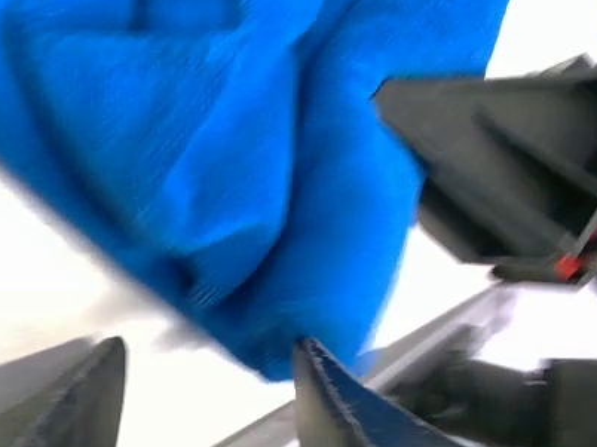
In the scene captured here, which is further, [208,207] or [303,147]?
[303,147]

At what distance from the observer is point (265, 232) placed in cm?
15.8

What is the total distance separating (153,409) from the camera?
169 millimetres

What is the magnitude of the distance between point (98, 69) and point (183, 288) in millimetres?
68

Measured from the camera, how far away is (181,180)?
0.444ft

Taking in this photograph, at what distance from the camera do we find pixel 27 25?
0.364 ft

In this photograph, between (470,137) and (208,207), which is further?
(470,137)

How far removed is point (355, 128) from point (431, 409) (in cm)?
30.4

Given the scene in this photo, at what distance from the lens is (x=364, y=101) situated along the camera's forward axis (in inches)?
7.09

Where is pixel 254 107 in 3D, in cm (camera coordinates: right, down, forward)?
(-1.2, -3.1, 15.5)

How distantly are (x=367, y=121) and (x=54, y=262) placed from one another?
100 mm

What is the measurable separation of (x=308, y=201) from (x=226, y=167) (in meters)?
0.034

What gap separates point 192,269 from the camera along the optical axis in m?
0.156

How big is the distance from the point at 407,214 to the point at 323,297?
43 millimetres

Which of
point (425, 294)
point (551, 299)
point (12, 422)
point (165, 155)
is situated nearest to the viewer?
point (12, 422)

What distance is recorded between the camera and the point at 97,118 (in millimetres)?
119

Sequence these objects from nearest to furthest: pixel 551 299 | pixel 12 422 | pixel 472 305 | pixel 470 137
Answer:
pixel 12 422 < pixel 470 137 < pixel 472 305 < pixel 551 299

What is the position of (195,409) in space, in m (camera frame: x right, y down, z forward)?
(-0.034, 0.062, 0.188)

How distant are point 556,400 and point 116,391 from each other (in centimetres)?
35.8

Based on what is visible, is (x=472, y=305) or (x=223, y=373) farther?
(x=472, y=305)

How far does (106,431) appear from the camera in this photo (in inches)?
4.47

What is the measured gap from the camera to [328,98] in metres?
0.179

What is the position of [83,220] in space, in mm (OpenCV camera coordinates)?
(-51, -1, 134)
